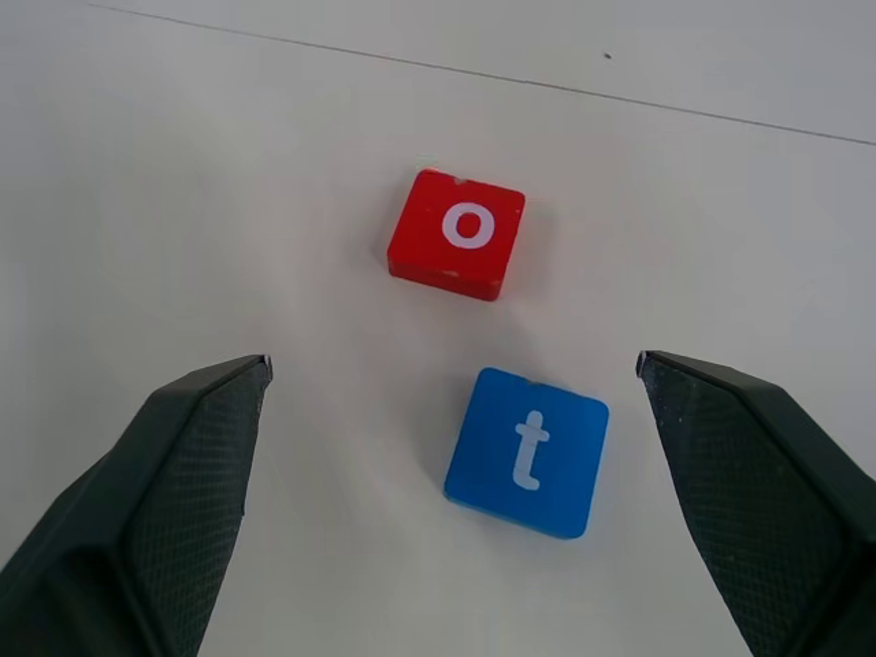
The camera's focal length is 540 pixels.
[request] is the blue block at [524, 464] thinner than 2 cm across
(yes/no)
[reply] No
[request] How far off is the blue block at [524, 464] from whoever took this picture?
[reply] 13.2 cm
